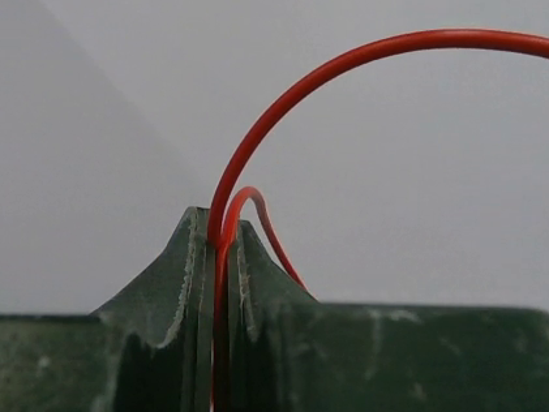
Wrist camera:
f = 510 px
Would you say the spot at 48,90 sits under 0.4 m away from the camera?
no

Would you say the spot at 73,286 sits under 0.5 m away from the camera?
no

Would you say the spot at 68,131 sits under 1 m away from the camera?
yes

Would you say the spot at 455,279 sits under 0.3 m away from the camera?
no

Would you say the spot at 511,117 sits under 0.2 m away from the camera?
no

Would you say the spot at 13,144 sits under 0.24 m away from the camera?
no

